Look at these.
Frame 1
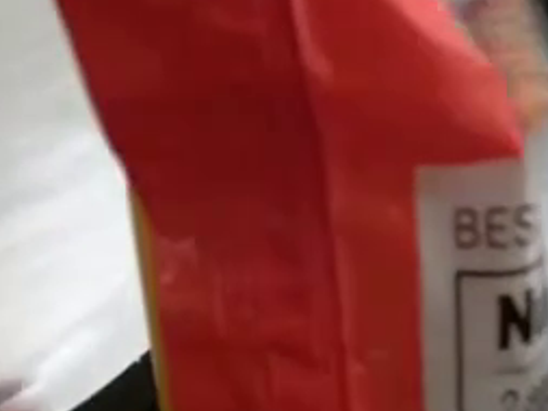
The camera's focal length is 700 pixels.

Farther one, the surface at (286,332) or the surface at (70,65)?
surface at (70,65)
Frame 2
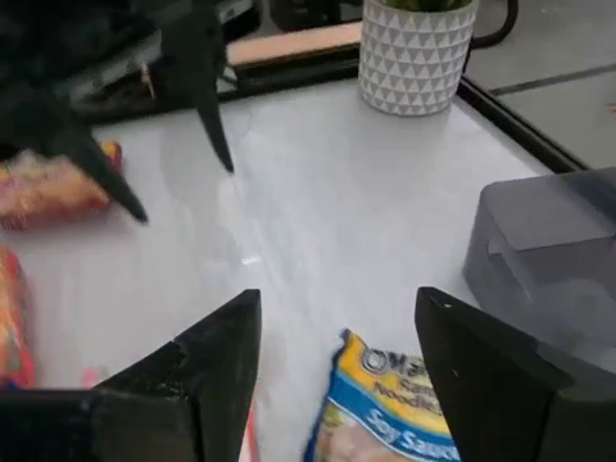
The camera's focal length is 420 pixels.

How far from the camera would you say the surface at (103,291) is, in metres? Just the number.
0.345
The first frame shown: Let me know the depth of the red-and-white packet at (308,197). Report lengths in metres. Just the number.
0.060
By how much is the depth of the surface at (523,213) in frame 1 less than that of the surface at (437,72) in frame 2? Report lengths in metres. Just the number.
0.426
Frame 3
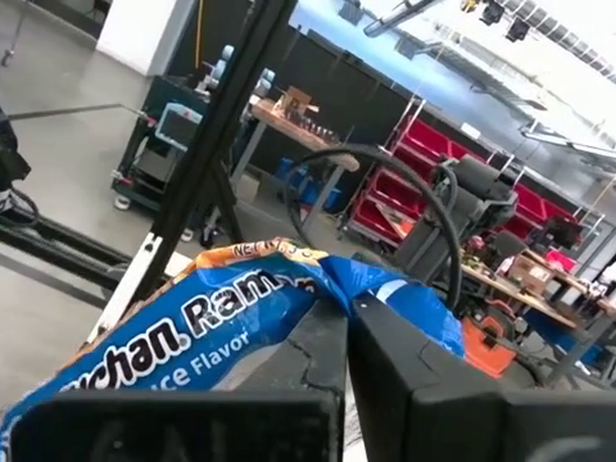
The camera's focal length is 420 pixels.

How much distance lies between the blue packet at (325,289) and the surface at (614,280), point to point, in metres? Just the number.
3.839
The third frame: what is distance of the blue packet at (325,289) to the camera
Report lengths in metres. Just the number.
0.098
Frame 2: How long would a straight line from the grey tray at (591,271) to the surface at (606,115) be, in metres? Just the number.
2.181
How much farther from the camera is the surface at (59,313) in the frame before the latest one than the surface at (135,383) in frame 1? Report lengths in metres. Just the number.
0.260
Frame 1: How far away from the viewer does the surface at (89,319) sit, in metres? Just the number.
0.327
